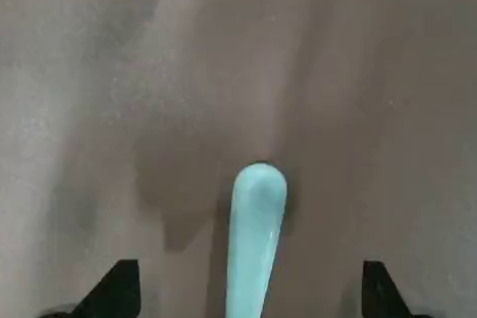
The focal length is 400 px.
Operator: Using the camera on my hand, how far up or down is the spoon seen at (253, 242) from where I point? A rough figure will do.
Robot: up by 7 millimetres
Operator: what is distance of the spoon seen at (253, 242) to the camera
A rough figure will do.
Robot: 166 millimetres
